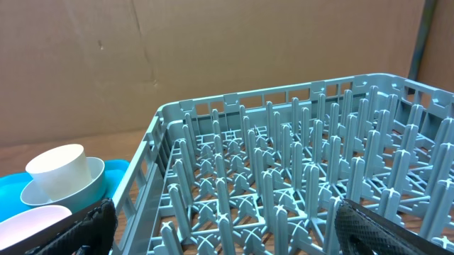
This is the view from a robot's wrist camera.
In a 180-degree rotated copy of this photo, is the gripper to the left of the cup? yes
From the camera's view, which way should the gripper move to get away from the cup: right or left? right
